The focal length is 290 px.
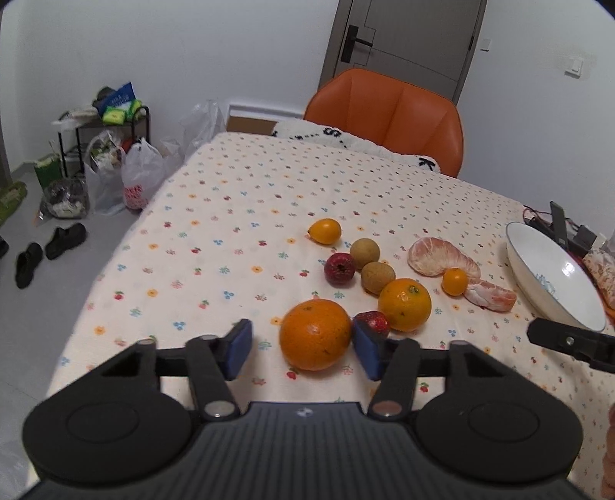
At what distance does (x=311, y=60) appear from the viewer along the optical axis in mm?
1321

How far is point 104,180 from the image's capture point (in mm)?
1175

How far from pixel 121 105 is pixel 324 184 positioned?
1.618 metres

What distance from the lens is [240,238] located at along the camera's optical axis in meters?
0.239

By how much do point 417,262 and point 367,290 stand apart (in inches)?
2.59

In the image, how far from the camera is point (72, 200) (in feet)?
3.812

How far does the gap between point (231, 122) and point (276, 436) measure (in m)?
1.663

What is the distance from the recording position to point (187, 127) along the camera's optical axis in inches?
50.74

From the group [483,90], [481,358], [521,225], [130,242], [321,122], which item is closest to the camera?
[481,358]

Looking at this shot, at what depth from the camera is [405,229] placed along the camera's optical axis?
30.6 cm

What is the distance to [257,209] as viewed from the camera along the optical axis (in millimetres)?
279

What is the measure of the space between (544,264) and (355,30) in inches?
60.11

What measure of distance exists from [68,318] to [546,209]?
1984 millimetres

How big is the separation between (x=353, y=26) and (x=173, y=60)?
102.9 cm

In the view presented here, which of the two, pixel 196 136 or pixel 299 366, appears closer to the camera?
pixel 299 366

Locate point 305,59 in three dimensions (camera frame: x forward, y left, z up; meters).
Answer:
(1.311, -0.010, 1.097)

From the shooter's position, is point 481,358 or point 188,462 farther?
point 481,358

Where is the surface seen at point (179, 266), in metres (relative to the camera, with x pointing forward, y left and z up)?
(0.200, 0.093, -0.007)

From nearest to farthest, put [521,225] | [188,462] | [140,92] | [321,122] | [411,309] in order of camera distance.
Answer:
[188,462]
[411,309]
[521,225]
[321,122]
[140,92]

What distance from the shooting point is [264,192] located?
1.007 feet

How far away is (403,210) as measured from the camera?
0.345 meters

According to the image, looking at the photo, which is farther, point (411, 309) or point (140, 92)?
point (140, 92)

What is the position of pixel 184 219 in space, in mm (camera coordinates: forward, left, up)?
(245, 110, 34)
